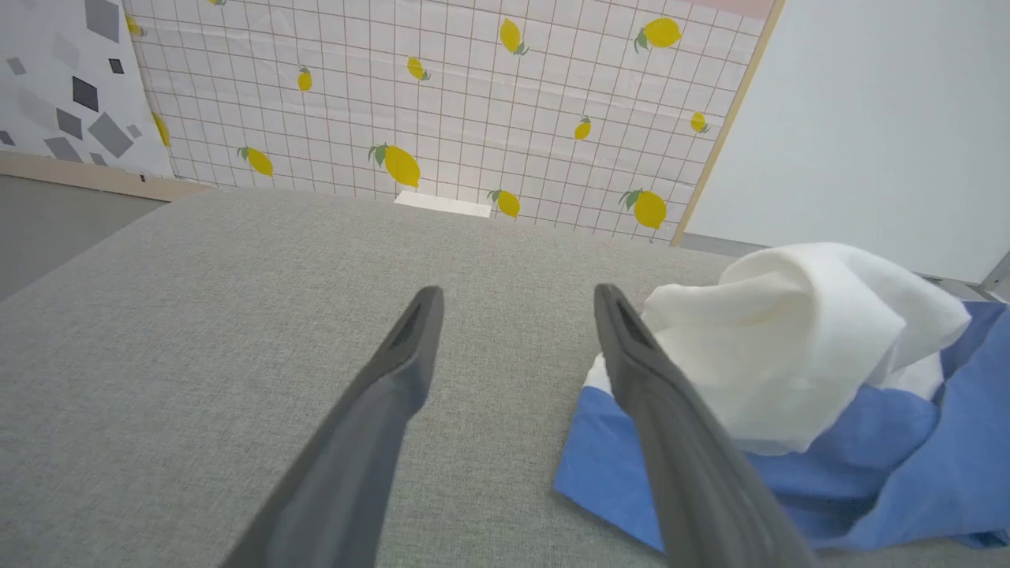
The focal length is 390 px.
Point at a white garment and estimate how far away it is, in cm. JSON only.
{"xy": [818, 320], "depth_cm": 11.9}
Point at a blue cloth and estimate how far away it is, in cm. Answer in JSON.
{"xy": [899, 478], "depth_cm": 15.4}
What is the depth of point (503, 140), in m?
0.842
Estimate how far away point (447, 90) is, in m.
0.790
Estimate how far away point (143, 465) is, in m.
0.161
